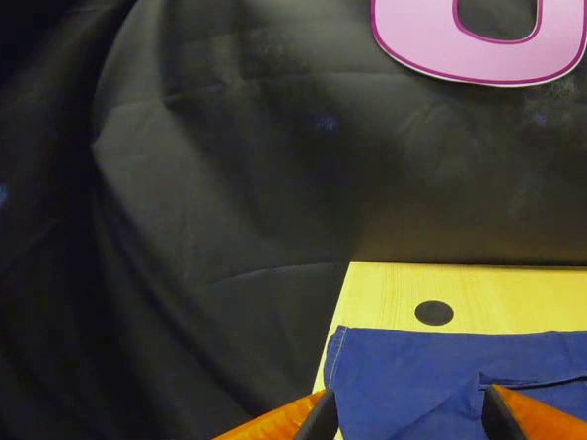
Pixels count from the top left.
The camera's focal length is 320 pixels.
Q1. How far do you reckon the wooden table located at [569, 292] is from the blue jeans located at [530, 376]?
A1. Somewhere around 228 mm.

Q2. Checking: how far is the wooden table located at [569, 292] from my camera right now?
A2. It's about 337 mm away.

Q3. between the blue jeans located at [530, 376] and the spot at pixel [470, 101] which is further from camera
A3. The spot at pixel [470, 101] is the more distant one.

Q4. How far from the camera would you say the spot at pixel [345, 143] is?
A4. Looks like 424 mm.

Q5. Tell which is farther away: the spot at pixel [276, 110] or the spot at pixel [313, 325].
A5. I'd go with the spot at pixel [313, 325].

